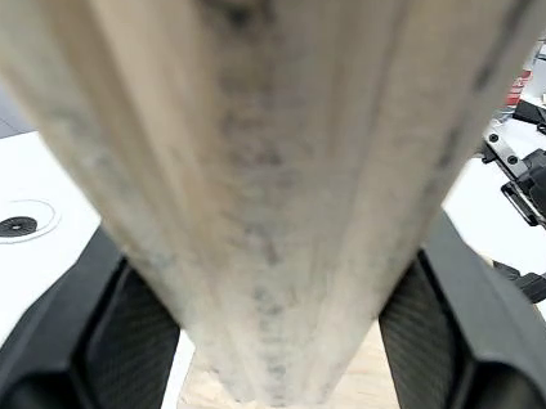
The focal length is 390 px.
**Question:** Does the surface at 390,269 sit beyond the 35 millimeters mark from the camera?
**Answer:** yes

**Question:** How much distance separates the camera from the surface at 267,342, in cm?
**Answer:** That's 7.5 centimeters.

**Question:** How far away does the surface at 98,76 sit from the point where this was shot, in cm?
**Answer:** 3.9 centimeters.

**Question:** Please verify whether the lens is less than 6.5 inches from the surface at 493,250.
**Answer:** no

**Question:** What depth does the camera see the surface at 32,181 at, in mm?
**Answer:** I'd say 381 millimeters.

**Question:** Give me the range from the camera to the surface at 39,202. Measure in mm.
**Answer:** 358 millimeters or so.

